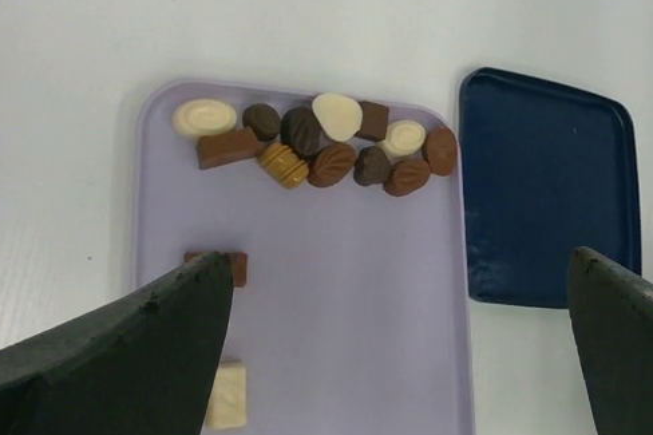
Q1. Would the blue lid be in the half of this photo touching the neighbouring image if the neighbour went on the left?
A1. no

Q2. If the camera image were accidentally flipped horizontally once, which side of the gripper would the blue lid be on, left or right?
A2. left

